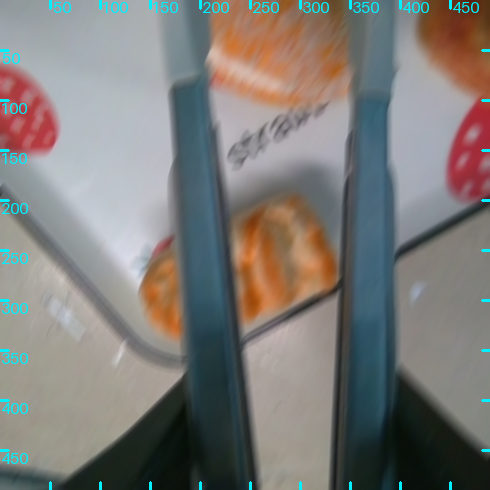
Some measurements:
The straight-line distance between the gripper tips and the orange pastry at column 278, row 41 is 16.6 cm.
